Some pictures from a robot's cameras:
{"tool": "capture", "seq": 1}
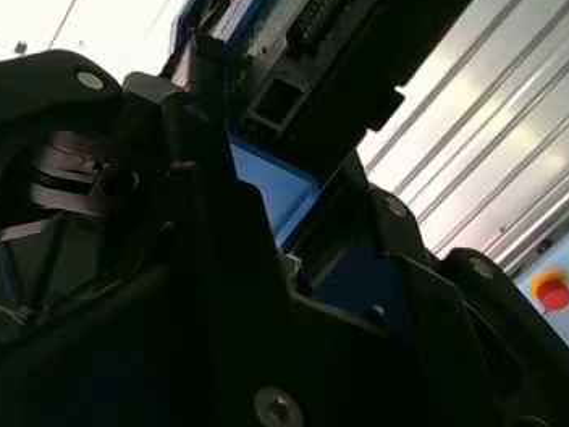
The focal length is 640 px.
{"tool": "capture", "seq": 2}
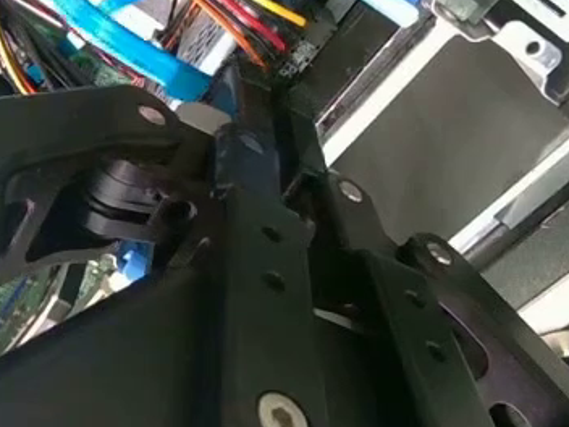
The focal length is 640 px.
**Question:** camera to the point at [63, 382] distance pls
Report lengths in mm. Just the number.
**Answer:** 67

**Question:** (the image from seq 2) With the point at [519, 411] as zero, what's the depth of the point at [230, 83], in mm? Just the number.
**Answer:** 40

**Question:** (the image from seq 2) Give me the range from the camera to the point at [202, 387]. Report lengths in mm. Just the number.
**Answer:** 72

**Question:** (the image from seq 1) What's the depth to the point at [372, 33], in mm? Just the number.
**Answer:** 123

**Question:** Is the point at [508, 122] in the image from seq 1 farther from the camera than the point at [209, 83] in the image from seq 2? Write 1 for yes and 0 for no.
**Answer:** 1

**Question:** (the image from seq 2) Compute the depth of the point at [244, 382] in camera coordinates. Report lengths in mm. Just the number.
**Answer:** 69

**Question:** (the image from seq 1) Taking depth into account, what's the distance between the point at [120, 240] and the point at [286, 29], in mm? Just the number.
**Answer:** 56

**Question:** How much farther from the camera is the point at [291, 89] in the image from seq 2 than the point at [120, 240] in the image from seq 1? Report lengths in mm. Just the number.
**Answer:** 46

